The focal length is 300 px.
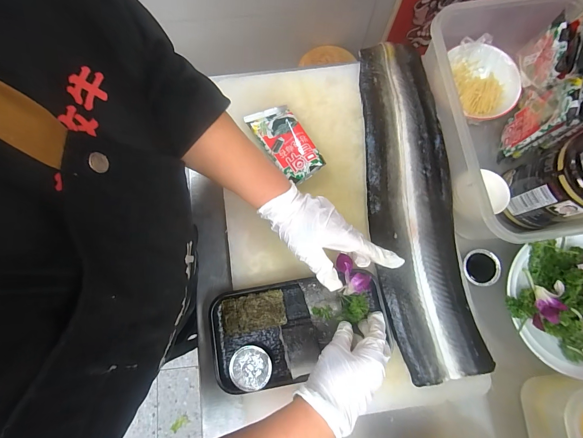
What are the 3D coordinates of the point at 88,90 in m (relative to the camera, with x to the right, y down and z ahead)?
(-0.129, -0.082, 0.190)

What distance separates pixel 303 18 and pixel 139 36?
100.8 centimetres

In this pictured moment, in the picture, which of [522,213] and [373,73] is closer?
[522,213]

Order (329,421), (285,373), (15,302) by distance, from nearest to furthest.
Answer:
(15,302) → (329,421) → (285,373)

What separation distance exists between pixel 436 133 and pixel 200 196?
15.11 inches

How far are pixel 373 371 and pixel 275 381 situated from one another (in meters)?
0.143

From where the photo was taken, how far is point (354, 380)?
0.311 m

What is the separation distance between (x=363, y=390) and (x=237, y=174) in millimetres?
267

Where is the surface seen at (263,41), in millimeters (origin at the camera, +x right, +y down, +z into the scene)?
(-108, -682, 1156)

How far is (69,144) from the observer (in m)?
0.175

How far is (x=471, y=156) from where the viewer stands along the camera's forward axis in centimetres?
39.4

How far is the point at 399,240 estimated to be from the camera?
17.47 inches

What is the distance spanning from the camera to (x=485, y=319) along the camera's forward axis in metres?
0.457

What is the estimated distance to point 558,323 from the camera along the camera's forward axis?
15.56 inches

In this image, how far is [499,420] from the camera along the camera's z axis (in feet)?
1.428

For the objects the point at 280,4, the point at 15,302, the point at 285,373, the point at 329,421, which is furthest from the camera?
the point at 280,4

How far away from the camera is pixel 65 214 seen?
0.173m

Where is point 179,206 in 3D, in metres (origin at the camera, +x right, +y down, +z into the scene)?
(-0.100, -0.011, 0.269)

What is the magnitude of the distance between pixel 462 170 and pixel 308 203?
262 millimetres

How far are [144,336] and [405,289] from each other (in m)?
0.345

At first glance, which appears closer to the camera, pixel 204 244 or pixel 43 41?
pixel 43 41

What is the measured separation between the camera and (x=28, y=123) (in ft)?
0.505

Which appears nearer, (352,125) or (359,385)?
(359,385)
